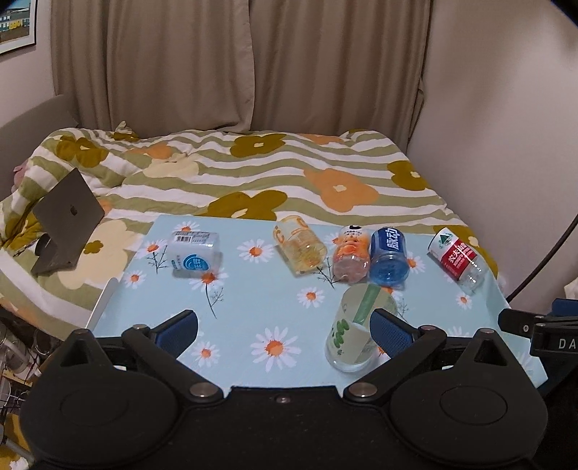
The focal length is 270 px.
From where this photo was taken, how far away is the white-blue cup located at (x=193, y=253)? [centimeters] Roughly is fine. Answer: 37
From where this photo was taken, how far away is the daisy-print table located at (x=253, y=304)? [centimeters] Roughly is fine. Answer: 38
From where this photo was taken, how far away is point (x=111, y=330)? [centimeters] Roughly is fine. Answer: 30
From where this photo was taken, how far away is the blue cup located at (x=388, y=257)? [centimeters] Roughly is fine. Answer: 39
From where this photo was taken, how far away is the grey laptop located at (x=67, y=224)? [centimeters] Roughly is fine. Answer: 60
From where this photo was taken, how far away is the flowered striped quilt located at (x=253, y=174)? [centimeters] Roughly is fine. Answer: 100
